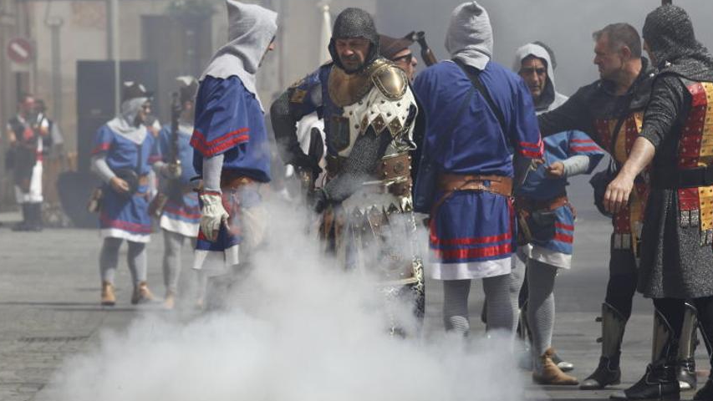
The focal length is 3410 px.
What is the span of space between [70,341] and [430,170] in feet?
21.1

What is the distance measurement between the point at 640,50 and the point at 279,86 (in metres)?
61.5

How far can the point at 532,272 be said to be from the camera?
55.8ft

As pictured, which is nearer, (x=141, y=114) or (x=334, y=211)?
(x=334, y=211)

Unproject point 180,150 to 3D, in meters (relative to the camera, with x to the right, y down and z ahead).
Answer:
(-1.27, -0.36, 24.69)

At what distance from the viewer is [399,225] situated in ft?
43.6

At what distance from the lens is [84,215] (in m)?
47.8

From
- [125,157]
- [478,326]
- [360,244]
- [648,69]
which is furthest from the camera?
[125,157]

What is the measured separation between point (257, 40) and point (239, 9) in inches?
7.5

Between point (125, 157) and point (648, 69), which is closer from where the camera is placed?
point (648, 69)

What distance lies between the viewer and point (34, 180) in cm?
4734

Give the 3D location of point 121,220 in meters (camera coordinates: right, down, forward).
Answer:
(-1.76, 0.15, 25.56)

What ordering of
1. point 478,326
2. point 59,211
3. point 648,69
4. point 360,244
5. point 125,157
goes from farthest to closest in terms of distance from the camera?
point 59,211 > point 125,157 > point 478,326 > point 648,69 > point 360,244

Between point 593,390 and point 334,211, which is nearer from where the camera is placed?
point 334,211

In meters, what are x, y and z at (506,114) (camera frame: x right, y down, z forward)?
(0.65, -0.37, 14.71)

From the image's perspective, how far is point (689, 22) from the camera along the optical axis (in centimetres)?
1483

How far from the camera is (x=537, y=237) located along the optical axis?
1684 cm

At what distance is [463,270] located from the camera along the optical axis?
1463 cm

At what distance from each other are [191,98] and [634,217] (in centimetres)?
967

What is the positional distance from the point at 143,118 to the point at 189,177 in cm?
184

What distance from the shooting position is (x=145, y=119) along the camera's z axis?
26687 mm

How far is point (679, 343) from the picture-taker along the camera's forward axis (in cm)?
1519

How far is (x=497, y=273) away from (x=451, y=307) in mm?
314
